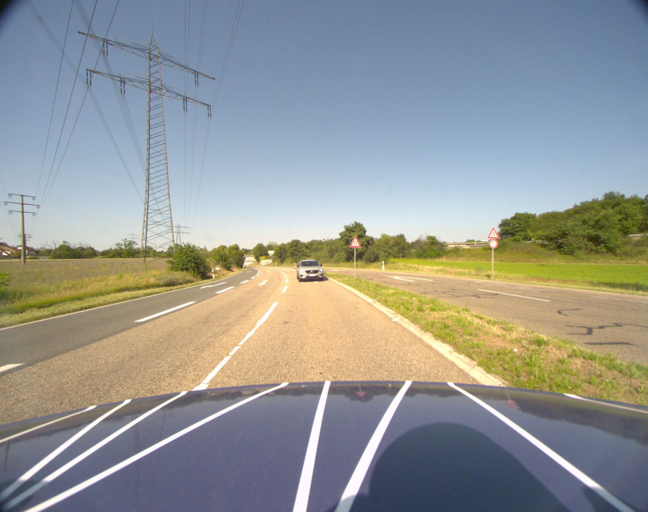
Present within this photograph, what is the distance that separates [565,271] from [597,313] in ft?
75.1

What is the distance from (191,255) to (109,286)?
1099 centimetres

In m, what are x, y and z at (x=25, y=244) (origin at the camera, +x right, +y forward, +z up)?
(-69.81, 57.41, 2.61)

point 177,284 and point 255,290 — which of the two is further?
point 177,284

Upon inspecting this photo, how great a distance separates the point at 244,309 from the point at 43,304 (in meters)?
8.50

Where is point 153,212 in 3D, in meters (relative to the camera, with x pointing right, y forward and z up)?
(-37.52, 53.56, 9.60)

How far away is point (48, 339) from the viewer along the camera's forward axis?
228 inches

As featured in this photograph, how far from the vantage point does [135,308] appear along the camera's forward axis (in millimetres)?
9502

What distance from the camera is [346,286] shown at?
13.3m

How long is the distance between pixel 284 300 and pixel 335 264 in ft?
148

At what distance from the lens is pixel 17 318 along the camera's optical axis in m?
8.47

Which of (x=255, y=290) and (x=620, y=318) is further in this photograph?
(x=255, y=290)

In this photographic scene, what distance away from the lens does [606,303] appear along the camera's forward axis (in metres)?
7.34

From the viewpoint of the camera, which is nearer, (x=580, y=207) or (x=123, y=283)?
(x=123, y=283)

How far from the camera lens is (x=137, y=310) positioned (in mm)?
9037

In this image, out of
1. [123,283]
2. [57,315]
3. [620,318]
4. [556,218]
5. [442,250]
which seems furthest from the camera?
[556,218]

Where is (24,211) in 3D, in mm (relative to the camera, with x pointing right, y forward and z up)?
(-69757, 57346, 10306)

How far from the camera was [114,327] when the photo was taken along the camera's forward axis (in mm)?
6596

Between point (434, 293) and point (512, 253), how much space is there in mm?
51310

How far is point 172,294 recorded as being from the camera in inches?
532

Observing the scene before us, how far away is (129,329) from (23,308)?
21.5 ft

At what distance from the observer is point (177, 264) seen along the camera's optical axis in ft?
85.6

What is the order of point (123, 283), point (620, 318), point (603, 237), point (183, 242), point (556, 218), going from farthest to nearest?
point (556, 218) → point (603, 237) → point (183, 242) → point (123, 283) → point (620, 318)
